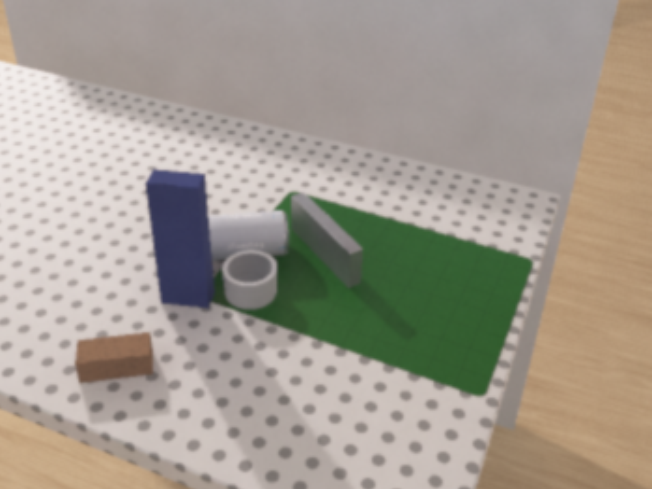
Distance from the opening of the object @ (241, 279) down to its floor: 3.0 cm
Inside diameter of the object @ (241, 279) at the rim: 5.1 cm
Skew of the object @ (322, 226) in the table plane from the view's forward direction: 34 degrees
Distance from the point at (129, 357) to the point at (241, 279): 17.4 cm
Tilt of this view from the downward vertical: 51 degrees
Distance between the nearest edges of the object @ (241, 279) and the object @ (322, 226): 6.8 cm
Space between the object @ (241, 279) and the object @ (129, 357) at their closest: 10.2 cm
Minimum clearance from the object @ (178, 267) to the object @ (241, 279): 1.1 cm
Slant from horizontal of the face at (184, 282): 90 degrees
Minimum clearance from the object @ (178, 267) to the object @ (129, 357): 6.9 cm
